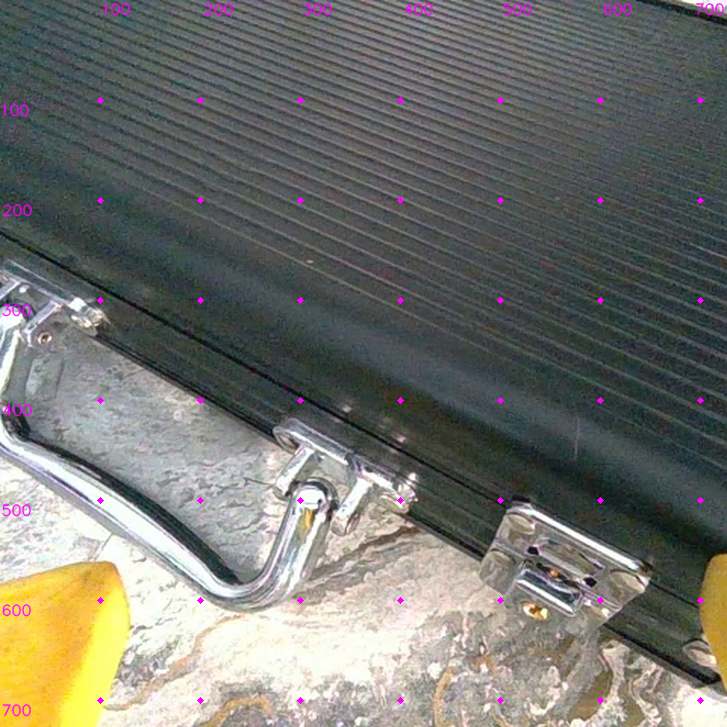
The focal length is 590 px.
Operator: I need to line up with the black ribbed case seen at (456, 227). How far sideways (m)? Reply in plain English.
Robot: 0.009 metres to the right, approximately.
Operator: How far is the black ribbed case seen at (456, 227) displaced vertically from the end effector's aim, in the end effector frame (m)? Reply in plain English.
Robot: 0.044 metres up relative to the gripper axis.
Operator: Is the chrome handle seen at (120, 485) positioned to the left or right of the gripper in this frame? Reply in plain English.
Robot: For the chrome handle seen at (120, 485), it's left.
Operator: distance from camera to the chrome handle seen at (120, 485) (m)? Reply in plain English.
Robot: I'd estimate 0.151 metres.
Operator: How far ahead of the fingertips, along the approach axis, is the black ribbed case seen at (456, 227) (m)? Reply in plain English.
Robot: Still 0.058 metres.
